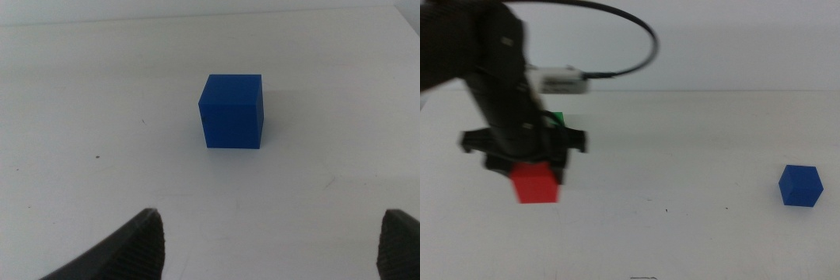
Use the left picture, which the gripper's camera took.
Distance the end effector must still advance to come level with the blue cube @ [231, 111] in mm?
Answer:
199 mm
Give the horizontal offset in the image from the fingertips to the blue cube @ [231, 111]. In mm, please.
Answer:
left by 26 mm
